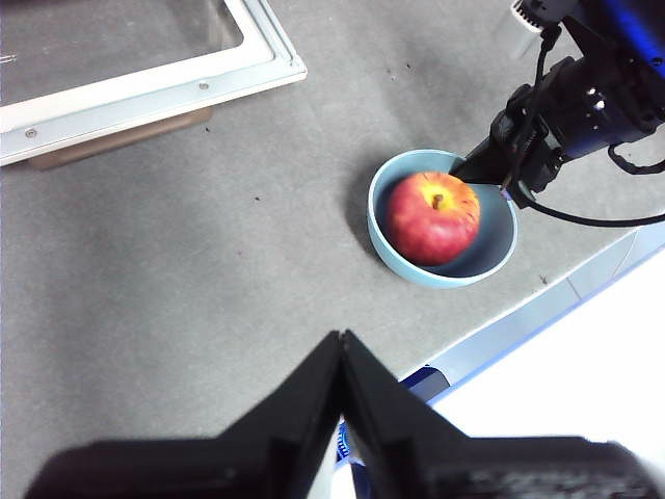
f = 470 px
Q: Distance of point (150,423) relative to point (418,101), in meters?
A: I'd say 0.368 m.
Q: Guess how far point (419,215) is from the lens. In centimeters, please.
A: 35.7 cm.
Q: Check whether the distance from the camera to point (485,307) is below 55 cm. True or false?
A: true
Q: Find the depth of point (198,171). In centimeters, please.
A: 38.6 cm.
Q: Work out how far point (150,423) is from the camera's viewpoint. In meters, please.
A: Looks like 0.320 m.
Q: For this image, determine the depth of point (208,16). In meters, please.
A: 0.435 m from the camera.
